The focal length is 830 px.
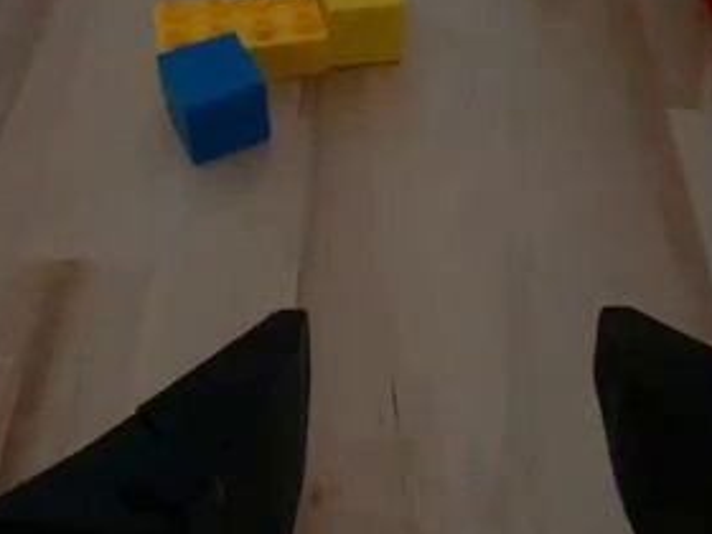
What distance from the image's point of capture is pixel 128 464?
0.221 feet

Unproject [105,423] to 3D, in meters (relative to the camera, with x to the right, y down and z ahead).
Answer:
(-0.072, 0.045, 0.243)

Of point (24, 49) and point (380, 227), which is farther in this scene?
point (24, 49)

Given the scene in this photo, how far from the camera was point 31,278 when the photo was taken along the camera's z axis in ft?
0.88

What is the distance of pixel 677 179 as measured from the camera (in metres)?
0.30

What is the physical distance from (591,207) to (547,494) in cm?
10.5

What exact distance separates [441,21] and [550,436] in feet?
0.60

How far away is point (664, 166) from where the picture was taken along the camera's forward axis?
0.30 metres

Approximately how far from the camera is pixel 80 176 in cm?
29.3

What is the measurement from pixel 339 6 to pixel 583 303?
0.458 feet

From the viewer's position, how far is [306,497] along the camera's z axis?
0.762 feet

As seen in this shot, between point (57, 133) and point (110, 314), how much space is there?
0.270 feet

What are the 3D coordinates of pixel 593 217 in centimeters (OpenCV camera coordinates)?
(8.4, -1.8, 28.6)

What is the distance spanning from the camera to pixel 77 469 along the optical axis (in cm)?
6.7

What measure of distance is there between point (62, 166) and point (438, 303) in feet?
0.47

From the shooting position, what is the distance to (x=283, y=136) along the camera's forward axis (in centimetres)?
30.4

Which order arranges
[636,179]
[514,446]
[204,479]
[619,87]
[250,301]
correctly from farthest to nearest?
[619,87]
[636,179]
[250,301]
[514,446]
[204,479]

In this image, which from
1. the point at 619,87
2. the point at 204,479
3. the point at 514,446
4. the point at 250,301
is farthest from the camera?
the point at 619,87

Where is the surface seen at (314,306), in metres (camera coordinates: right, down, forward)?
(-0.013, 0.012, 0.265)

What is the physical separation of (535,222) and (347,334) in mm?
79

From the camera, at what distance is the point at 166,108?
31.1 cm

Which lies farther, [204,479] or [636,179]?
[636,179]

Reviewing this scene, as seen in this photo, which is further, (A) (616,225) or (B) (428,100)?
(B) (428,100)
